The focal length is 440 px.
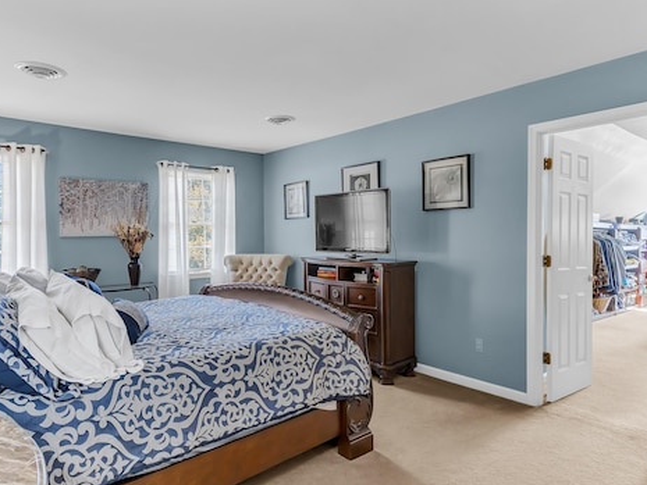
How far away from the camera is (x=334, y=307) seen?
287 cm

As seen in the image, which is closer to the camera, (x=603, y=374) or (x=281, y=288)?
(x=281, y=288)

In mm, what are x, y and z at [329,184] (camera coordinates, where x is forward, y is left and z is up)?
(5259, -57, 699)

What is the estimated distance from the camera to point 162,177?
512 cm

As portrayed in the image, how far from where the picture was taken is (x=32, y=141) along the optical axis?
425cm

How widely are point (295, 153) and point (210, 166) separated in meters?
1.11

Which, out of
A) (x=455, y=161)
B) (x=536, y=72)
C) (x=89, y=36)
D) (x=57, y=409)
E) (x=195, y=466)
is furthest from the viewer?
(x=455, y=161)

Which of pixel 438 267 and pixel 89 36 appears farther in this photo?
pixel 438 267

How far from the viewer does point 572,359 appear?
379 centimetres

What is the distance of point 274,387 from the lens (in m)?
2.25

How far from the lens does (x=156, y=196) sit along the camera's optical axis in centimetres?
512

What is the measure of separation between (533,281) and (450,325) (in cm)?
89

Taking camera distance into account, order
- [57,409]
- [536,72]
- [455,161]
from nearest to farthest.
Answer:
[57,409] < [536,72] < [455,161]

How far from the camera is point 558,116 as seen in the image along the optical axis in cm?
334

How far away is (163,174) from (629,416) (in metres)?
4.94

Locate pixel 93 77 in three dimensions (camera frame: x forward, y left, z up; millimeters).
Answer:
(3090, 1662, 1197)

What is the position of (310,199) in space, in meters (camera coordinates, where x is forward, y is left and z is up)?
(5.51, 0.17, 0.54)

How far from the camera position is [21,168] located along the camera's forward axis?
4106 millimetres

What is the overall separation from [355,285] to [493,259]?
1.23 m

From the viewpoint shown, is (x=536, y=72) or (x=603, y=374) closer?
(x=536, y=72)

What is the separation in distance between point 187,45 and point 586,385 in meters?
4.15

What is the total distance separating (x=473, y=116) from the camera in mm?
3871

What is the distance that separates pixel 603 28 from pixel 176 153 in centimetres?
436
